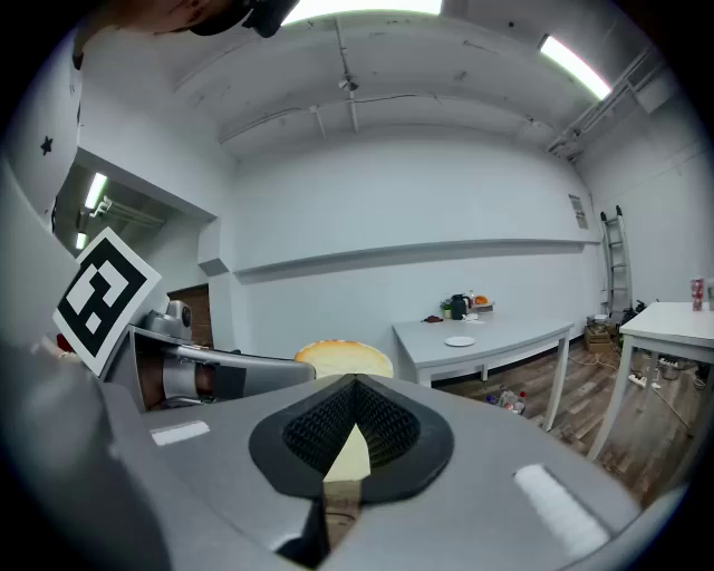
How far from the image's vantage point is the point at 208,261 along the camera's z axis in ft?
4.689

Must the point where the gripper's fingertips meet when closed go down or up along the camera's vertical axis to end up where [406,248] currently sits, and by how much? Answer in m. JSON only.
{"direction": "up", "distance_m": 0.418}

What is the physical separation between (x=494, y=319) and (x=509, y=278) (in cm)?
80.4

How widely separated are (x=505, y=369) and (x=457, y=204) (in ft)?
6.025

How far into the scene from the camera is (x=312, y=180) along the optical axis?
1570 mm

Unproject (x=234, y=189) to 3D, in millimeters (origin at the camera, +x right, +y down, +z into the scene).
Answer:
(-1550, -1233, 1674)

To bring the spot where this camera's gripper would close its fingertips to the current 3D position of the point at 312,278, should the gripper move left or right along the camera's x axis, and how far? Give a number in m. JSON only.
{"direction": "left", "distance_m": 0.438}

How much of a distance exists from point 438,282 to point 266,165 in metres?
2.391

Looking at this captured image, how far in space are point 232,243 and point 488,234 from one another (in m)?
2.688

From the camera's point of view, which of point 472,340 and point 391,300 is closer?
point 472,340

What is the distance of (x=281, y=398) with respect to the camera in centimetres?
7.4

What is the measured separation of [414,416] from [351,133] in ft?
7.841

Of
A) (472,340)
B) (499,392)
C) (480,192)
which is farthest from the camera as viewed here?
(480,192)

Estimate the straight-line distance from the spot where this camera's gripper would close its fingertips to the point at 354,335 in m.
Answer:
1.527

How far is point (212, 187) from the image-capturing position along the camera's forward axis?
4.409 feet

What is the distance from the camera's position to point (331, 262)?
163.4 centimetres

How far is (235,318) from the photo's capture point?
5.110ft

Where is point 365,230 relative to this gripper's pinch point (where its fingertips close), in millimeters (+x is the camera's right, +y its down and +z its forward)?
(77, -565, 1379)

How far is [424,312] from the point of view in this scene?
1.527 m

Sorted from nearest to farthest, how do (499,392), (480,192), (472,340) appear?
(472,340), (499,392), (480,192)

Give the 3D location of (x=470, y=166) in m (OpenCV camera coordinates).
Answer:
(1.243, -1.325, 1.422)

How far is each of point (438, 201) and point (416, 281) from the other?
32.25 inches

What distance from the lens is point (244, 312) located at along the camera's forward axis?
1.685 m

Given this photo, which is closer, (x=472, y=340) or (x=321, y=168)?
(x=472, y=340)

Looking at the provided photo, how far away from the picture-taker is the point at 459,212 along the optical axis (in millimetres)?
1412

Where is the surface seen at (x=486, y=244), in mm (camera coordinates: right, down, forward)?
(1364, -441, 1496)
